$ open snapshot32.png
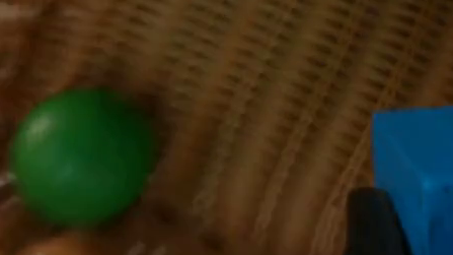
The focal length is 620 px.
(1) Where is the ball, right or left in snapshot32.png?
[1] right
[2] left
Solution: 2
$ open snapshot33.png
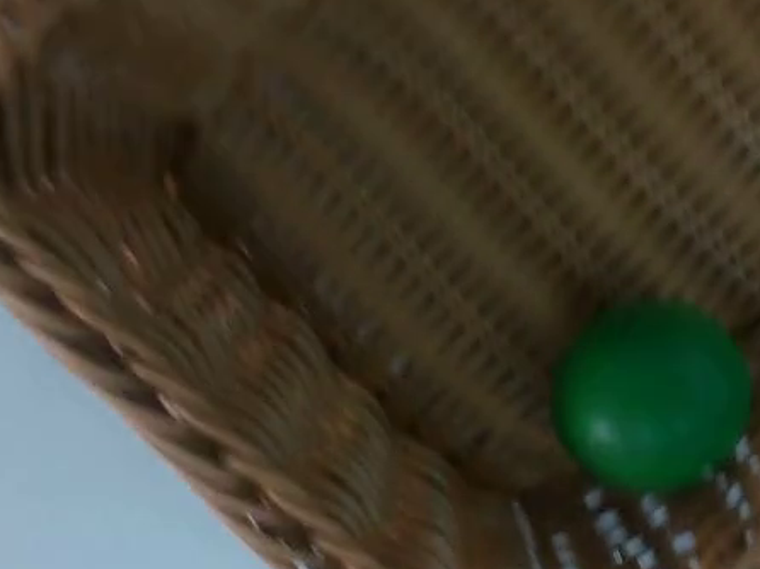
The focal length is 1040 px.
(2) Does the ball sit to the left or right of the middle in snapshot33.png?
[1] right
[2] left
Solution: 1
